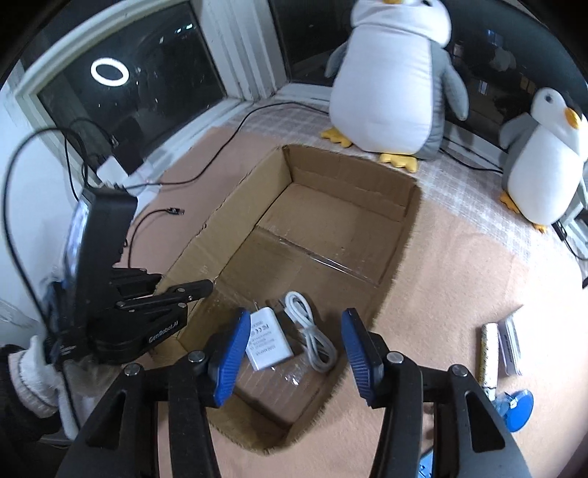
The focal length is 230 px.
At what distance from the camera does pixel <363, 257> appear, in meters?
Depth: 0.223 meters.

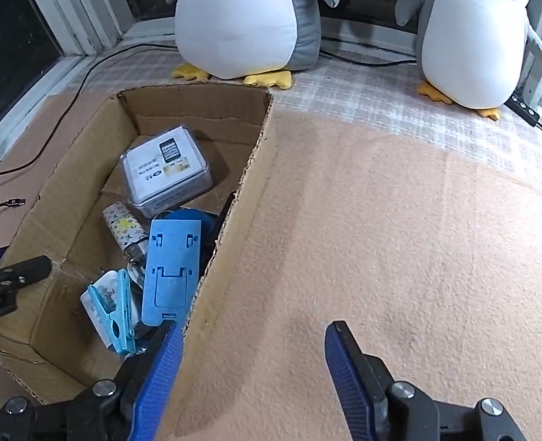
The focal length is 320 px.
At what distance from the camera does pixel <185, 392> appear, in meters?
Depth: 0.178 meters.

